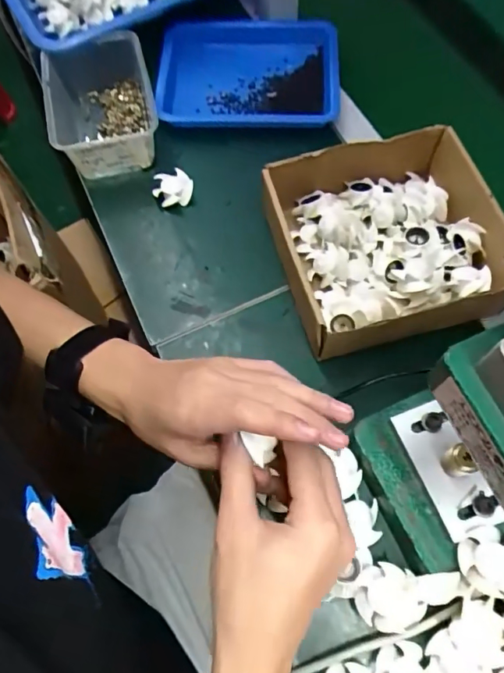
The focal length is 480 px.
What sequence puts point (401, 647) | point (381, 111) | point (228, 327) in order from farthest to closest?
1. point (381, 111)
2. point (228, 327)
3. point (401, 647)

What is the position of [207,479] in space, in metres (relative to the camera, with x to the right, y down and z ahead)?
(-0.055, 0.176, 0.597)

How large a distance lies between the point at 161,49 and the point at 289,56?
166 mm

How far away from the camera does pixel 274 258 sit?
1.660ft

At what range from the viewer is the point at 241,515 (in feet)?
0.94

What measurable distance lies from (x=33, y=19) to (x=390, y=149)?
1.466 ft

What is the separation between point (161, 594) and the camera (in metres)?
0.56

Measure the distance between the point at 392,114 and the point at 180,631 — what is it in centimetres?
104.5

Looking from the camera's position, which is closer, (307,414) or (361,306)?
(307,414)

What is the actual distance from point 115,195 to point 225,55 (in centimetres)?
23.6

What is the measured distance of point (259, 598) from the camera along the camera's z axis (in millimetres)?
265

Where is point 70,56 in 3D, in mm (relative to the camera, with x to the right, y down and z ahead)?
(-220, -339, 587)

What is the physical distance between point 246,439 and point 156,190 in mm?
330

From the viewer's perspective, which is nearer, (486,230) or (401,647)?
(401,647)

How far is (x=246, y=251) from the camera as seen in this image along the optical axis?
0.51 m

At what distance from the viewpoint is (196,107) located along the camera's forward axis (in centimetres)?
58.4

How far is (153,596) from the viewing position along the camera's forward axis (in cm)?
55.4

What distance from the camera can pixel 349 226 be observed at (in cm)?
47.6

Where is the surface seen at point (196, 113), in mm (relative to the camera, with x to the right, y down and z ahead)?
(-67, -266, 578)

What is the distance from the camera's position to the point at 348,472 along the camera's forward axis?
39.1 cm

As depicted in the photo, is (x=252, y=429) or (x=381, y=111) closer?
(x=252, y=429)

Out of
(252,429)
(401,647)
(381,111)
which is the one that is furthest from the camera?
(381,111)

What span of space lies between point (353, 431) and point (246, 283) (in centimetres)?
18.9
